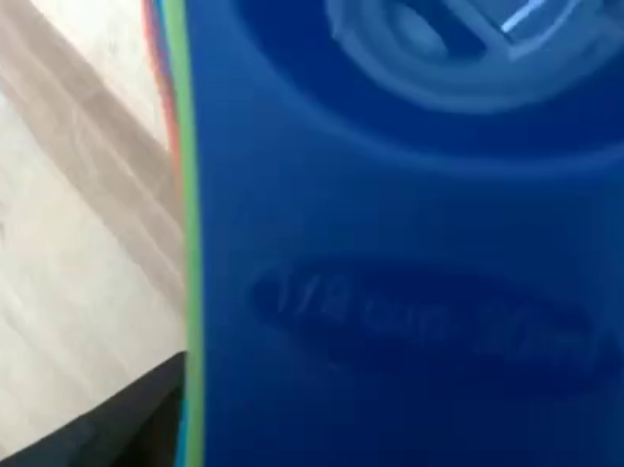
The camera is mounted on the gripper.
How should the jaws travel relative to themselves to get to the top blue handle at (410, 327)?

0.2 inches to the right; 1.4 inches up; 2.0 inches back

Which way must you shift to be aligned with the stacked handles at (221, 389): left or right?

left

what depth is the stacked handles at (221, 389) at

~2.2 inches

